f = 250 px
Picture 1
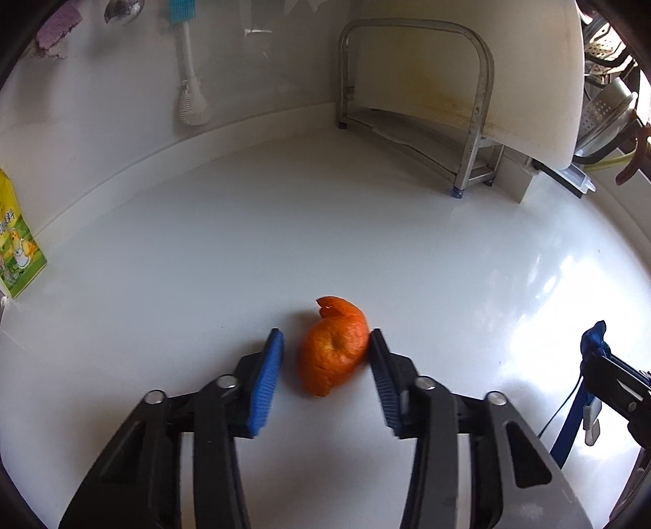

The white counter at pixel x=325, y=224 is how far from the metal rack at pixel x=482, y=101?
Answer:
about 16.9 cm
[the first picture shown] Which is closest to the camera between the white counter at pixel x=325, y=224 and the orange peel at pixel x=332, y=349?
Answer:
the orange peel
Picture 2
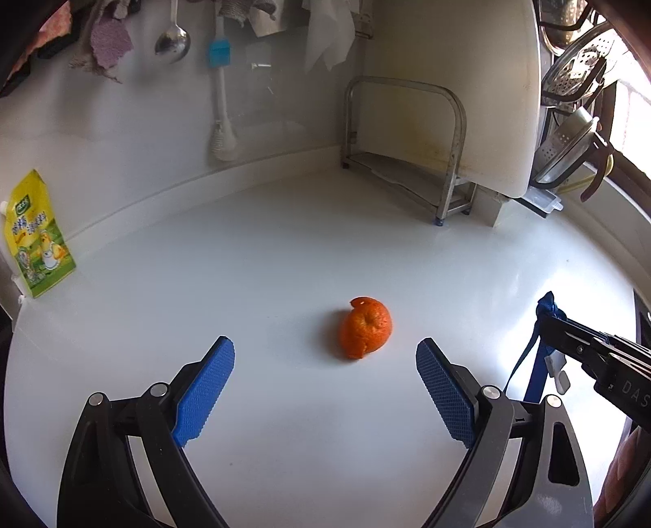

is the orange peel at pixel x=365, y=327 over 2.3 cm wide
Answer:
yes
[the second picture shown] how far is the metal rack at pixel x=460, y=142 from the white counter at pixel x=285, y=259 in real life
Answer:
about 22.4 cm
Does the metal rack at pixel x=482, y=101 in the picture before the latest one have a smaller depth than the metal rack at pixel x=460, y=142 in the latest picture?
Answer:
yes
